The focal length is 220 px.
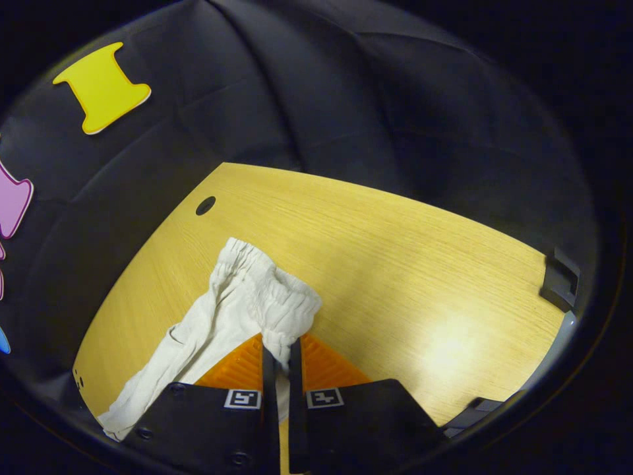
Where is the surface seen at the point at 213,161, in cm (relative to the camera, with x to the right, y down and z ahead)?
(-24.7, -21.8, 45.0)

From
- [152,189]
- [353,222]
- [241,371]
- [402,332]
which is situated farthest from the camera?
[152,189]

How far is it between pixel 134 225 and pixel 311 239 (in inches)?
16.38

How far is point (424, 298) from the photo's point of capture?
0.157m

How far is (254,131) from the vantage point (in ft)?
1.577

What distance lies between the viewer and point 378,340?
5.84 inches

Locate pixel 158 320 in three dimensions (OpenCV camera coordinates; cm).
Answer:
(-22.9, 14.2, 22.6)

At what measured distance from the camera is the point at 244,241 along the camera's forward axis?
271 mm

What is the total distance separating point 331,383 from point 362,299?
0.108 meters

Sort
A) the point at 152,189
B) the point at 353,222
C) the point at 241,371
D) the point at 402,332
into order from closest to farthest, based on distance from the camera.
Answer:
1. the point at 241,371
2. the point at 402,332
3. the point at 353,222
4. the point at 152,189

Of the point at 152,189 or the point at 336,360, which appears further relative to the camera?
the point at 152,189

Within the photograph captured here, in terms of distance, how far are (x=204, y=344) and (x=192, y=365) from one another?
3.6 centimetres

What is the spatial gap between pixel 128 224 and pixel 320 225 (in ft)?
1.403

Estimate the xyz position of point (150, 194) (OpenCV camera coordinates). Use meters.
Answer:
(-0.358, -0.114, 0.350)

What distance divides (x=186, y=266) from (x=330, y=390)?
304 mm

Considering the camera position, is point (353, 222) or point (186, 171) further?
point (186, 171)

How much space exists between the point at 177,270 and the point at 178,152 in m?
0.297

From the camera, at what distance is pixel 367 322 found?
0.161 meters

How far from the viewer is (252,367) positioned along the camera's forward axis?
0.275ft

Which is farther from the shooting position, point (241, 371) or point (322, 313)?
point (322, 313)

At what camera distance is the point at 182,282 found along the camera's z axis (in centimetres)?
26.2

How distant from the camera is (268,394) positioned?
0.214 feet

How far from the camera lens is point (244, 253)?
22.2 centimetres
